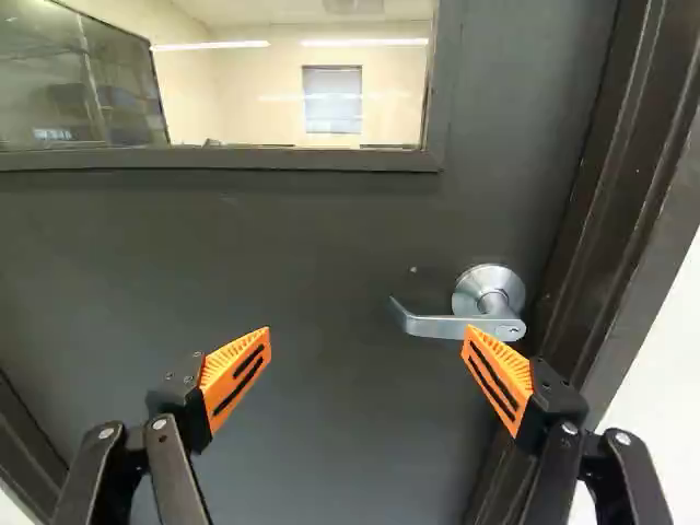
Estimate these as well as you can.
Input: Which is farther from the spot the photo was taken from, the door @ [329, 251] or the lever handle @ [444, 324]? Reply in plain English.
Output: The door, I'd say.
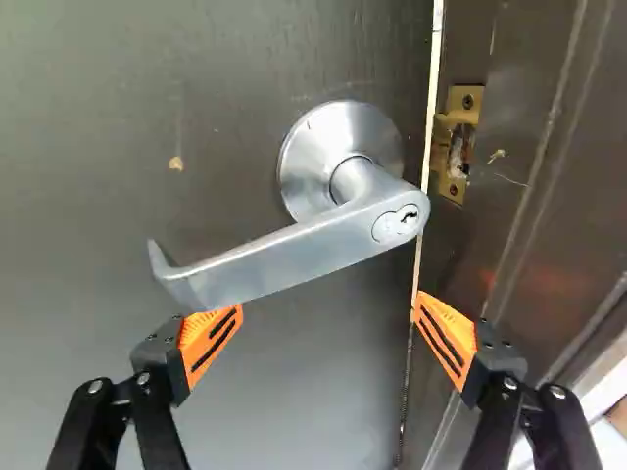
Input: Which is farther from the spot the photo was taken from, point [163, 352] or point [577, 135]? Reply in plain English.
Output: Point [163, 352], I'd say.
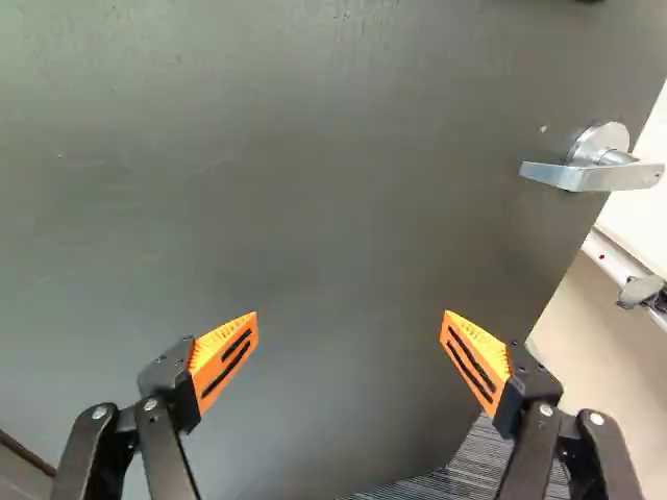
Input: Which is farther from the spot the photo was taken from, point [282, 224] or point [577, 315]? Reply in plain English.
Output: Point [577, 315], I'd say.
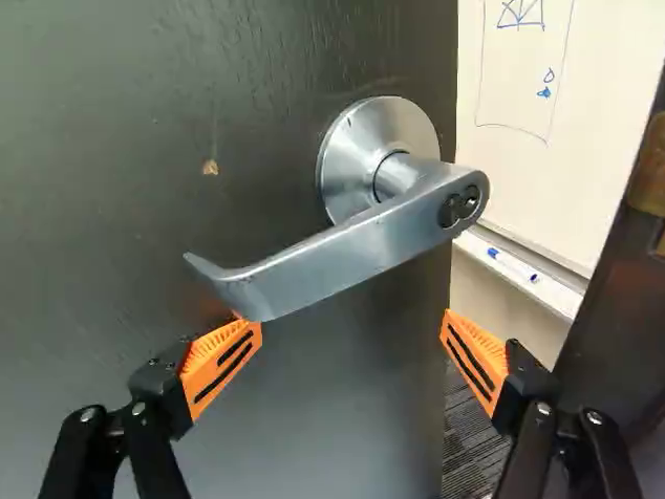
Input: Which is farther from the spot the photo was taken from, point [500, 487] or the white board @ [559, 61]? Reply in plain English.
Output: The white board @ [559, 61], I'd say.
